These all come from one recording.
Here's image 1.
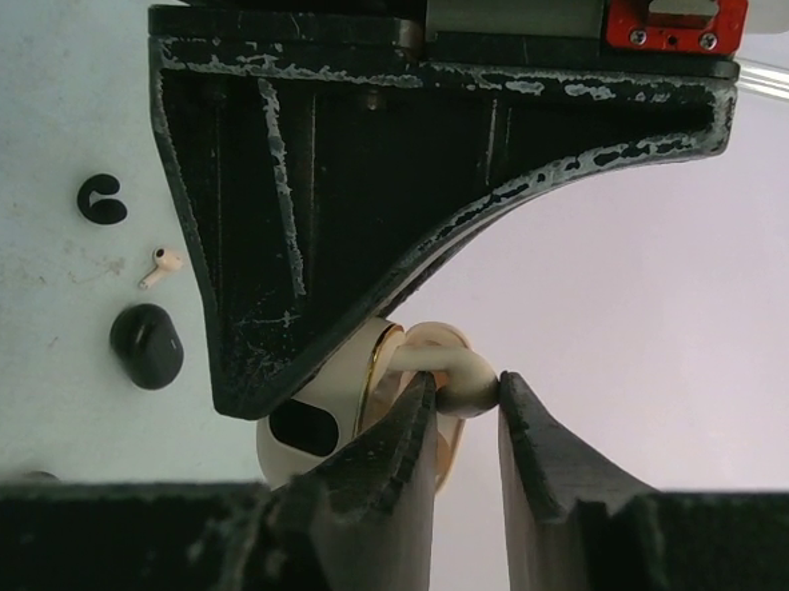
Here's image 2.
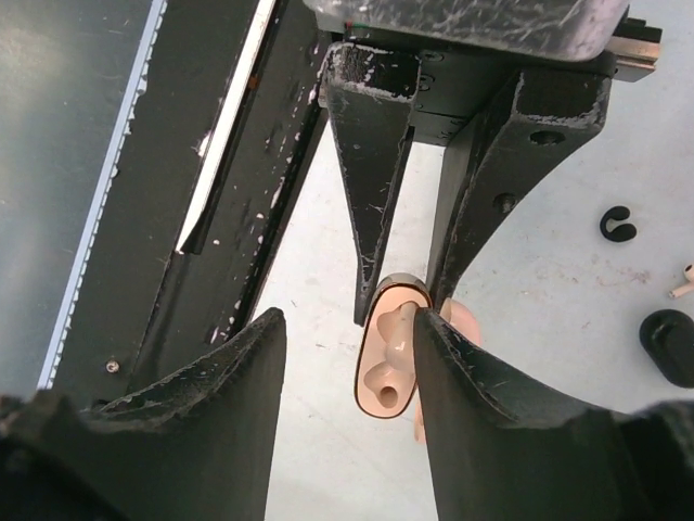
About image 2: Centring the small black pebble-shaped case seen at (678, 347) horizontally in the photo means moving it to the left.
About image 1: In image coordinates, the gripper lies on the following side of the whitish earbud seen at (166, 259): right.
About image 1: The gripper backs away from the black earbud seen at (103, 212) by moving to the right.
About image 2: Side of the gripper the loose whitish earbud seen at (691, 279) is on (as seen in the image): right
